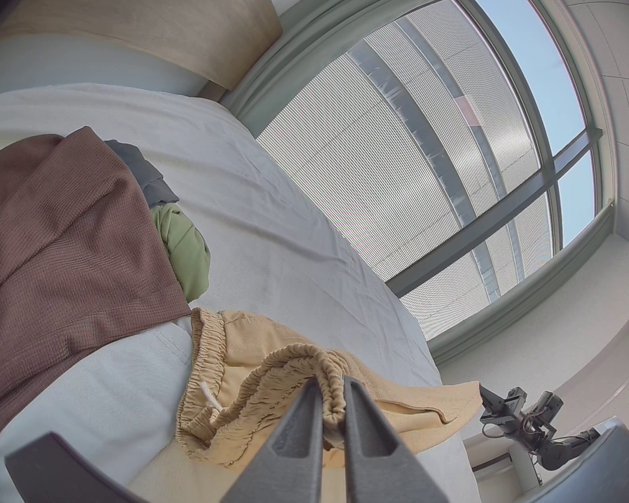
Query: Relative to the camera, is the point at (170, 194) farther off than the point at (202, 143)? Answer in JSON.
Result: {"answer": false}
Query: I need to know which is nearer the camera, the point at (396, 122) or the point at (260, 245). Answer in JSON.
Result: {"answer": "point at (260, 245)"}
Query: What distance is the point at (226, 293) from the camera at (inches)? A rough figure will do. Answer in JSON.
Result: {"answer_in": 11}
Query: Tell me the distance from the viewpoint to the point at (213, 167). (in inches) A rough figure will do. Answer in JSON.
Result: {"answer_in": 18}
